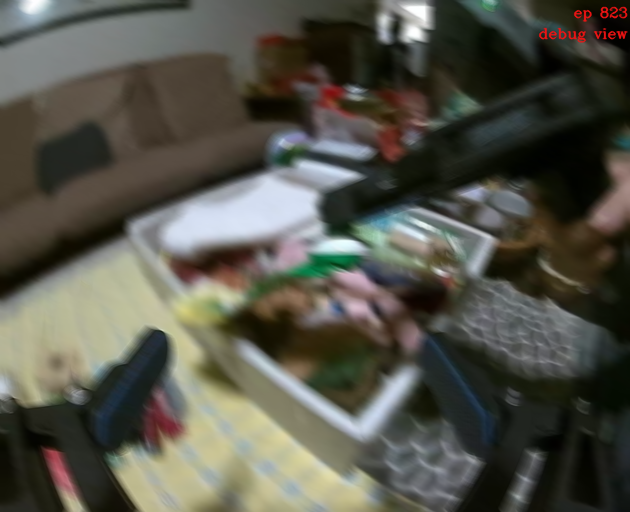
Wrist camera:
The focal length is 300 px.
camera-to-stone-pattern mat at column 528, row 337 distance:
12.5 in
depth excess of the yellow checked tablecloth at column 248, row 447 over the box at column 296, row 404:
1.8 in
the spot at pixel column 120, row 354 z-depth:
11.7 in
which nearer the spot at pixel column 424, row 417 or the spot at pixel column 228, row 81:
the spot at pixel column 424, row 417
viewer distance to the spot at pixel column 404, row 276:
11.5 in
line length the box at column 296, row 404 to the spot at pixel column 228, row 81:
71.7 in
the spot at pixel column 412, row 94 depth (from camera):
25.5 in
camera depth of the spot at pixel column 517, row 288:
15.6 in
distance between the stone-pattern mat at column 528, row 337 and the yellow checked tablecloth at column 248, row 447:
14.3 in
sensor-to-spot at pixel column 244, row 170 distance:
48.8 in
